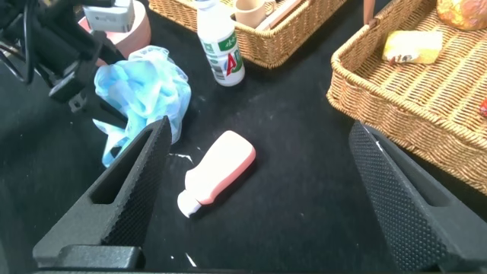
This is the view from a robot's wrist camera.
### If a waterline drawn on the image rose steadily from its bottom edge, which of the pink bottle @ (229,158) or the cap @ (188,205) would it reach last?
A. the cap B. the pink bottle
B

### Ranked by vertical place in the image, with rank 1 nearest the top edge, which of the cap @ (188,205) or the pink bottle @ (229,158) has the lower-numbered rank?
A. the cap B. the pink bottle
B

